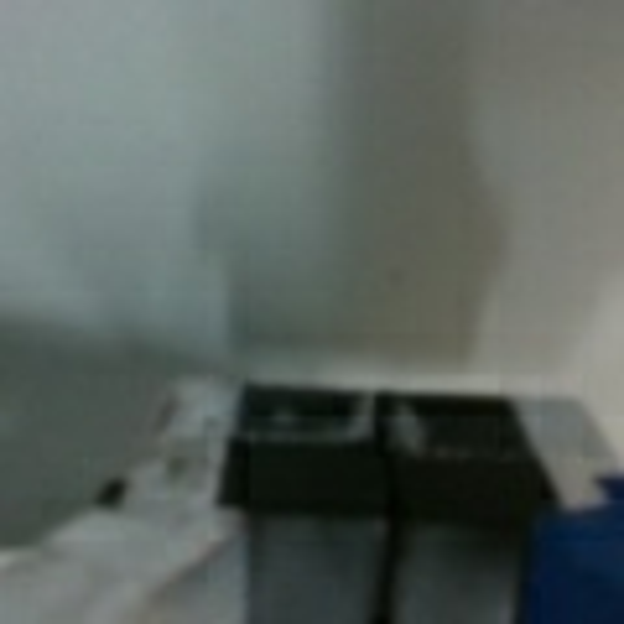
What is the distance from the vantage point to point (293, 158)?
66 mm

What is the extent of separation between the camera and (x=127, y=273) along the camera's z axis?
0.070 meters

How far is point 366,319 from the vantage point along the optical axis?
0.235ft

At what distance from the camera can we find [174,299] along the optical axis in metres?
0.071

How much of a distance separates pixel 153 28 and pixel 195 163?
11mm

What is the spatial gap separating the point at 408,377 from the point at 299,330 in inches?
0.44

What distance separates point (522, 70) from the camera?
62 millimetres

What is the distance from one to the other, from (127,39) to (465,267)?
0.033m

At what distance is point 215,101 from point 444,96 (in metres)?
0.018

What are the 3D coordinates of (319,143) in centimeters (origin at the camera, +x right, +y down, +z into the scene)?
(-0.1, -1.6, 6.5)

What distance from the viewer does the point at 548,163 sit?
0.216 feet

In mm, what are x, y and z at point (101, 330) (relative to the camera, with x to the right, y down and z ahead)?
(-22, -1, 72)

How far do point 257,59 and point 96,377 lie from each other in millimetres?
32

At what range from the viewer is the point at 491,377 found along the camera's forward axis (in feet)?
0.242

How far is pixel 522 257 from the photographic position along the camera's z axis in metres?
0.069

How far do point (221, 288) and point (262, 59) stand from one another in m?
0.020

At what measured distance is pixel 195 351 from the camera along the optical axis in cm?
7.3

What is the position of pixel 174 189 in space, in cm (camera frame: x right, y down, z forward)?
(-1.4, -1.2, 6.7)
